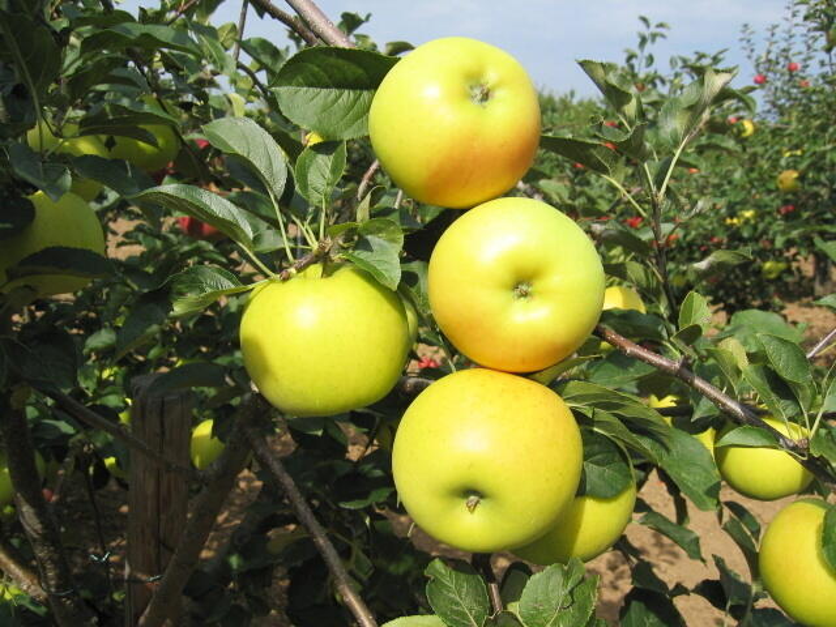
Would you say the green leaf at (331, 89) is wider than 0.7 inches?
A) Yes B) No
A) Yes
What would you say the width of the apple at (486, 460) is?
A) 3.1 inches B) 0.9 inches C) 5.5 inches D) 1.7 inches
A) 3.1 inches
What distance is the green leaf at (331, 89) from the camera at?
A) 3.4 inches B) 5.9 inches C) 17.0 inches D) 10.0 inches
C) 17.0 inches
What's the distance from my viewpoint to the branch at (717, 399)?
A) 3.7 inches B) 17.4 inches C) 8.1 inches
B) 17.4 inches
